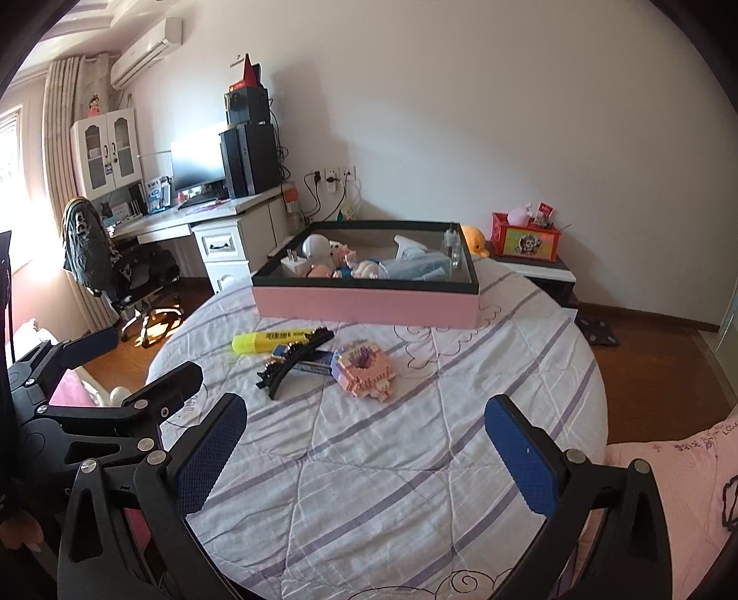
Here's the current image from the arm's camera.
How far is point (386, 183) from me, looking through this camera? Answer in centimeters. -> 138.3
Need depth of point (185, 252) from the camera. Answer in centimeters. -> 202.0
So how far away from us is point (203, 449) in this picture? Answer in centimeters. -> 7.2
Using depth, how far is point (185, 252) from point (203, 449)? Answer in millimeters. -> 2496
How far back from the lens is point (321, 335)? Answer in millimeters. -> 289
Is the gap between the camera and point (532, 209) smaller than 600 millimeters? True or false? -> False
